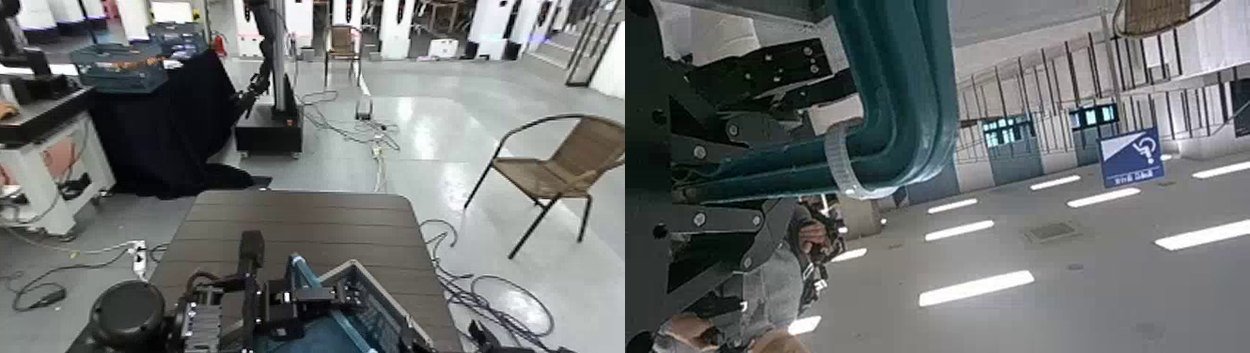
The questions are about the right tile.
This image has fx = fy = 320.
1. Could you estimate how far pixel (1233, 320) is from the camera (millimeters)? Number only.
2201
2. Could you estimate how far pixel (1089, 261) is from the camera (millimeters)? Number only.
3502
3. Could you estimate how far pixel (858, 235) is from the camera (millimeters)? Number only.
6936
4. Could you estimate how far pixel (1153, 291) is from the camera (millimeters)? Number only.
2710
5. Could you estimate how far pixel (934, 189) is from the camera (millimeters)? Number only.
8391
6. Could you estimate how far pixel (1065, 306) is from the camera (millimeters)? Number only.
2854
